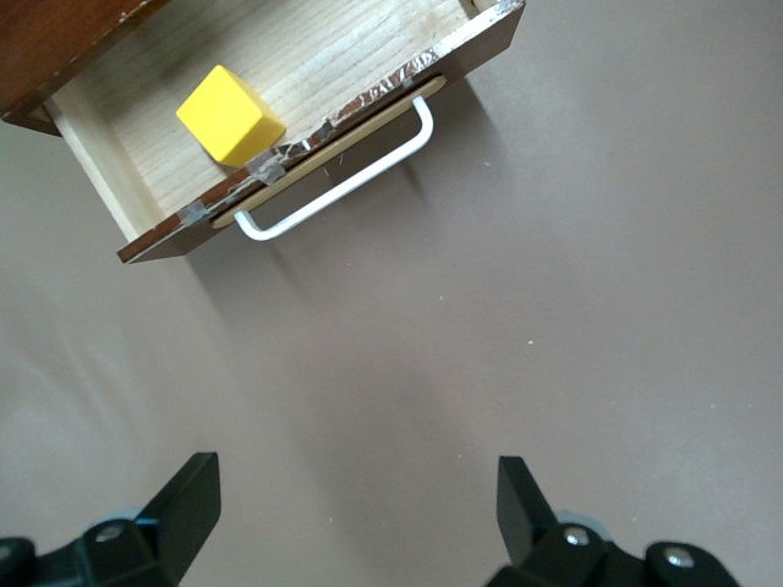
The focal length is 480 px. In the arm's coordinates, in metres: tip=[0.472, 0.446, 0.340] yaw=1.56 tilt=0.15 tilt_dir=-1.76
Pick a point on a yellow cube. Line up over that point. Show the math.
Yellow cube: at (224, 113)
Where the gripper would land: (427, 321)
Error right in the picture ≈ -0.133 m
Error up in the picture ≈ 0.176 m
Picture right, in the arm's axes = (cos(yaw), sin(yaw)) = (cos(1.56), sin(1.56)) = (0.011, 1.000)
Picture up, in the arm's axes = (-sin(yaw), cos(yaw)) = (-1.000, 0.011)
Move = error right · picture right + error up · picture up = -0.133 · (0.011, 1.000) + 0.176 · (-1.000, 0.011) = (-0.177, -0.131) m
Target = tip + move = (0.472, 0.446) + (-0.177, -0.131) = (0.295, 0.315) m
Distance to move = √((-0.177)² + (-0.131)²) = 0.220 m
Already lined up (within 0.02 m)? 0.220 ≥ 0.02, so no
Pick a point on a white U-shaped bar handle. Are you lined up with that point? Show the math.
White U-shaped bar handle: at (404, 152)
Where the gripper would land: (427, 321)
Error right in the picture ≈ -0.007 m
Error up in the picture ≈ 0.147 m
Picture right, in the arm's axes = (cos(yaw), sin(yaw)) = (cos(1.56), sin(1.56)) = (0.011, 1.000)
Picture up, in the arm's axes = (-sin(yaw), cos(yaw)) = (-1.000, 0.011)
Move = error right · picture right + error up · picture up = -0.007 · (0.011, 1.000) + 0.147 · (-1.000, 0.011) = (-0.147, -0.005) m
Target = tip + move = (0.472, 0.446) + (-0.147, -0.005) = (0.325, 0.441) m
Distance to move = √((-0.147)² + (-0.005)²) = 0.147 m
Lined up (within 0.02 m)? 0.147 ≥ 0.02, so no
